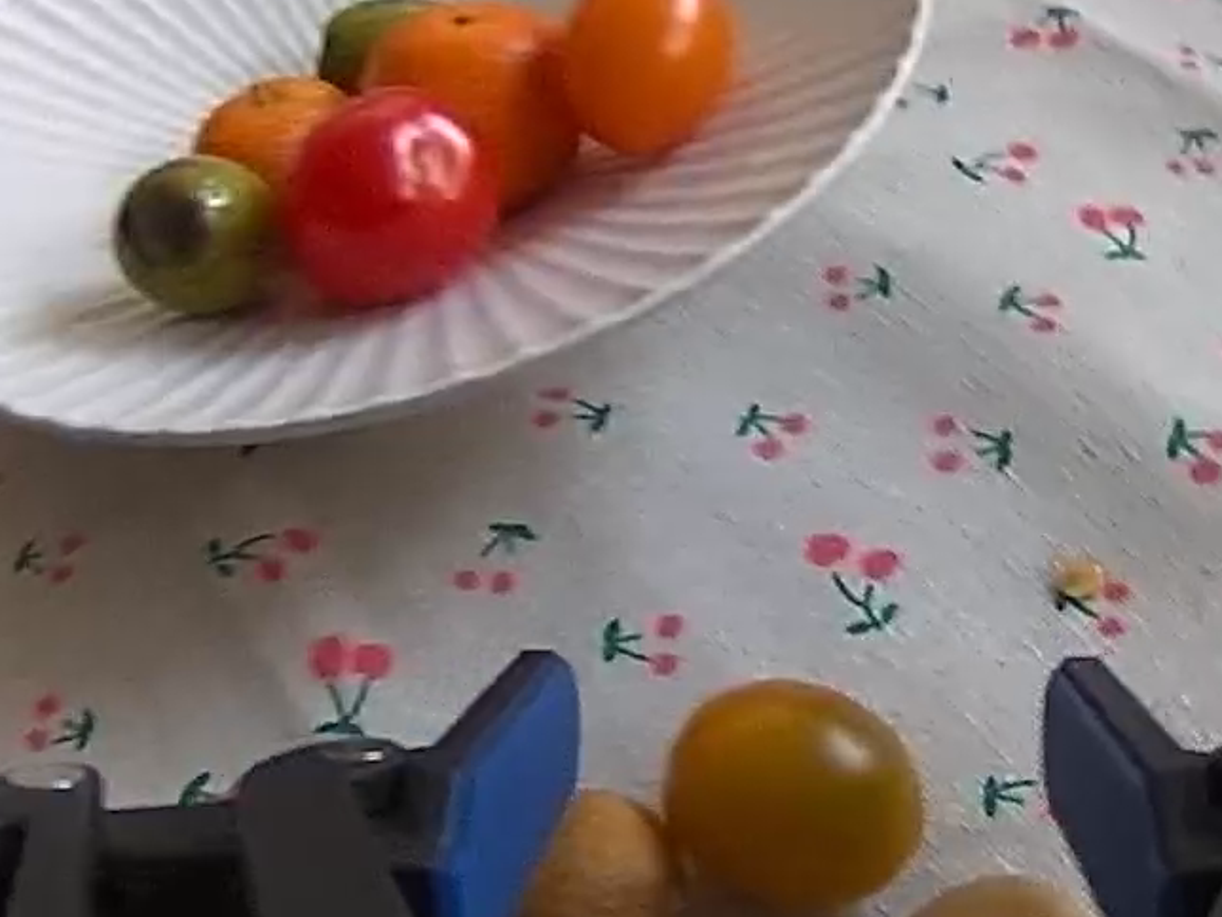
<question>The spot occupied by the red tomato at (393, 202) is where the yellow-orange tomato at (646, 31) needs to end up; what move in the camera's left/right, up/down and forward/back directions gets it there?</question>
<answer>3.7 centimeters to the left / 3.2 centimeters down / 2.4 centimeters back</answer>
<question>Is the red tomato at (393, 202) less than 2 centimeters in width? Reply YES or NO.</question>
<answer>NO</answer>
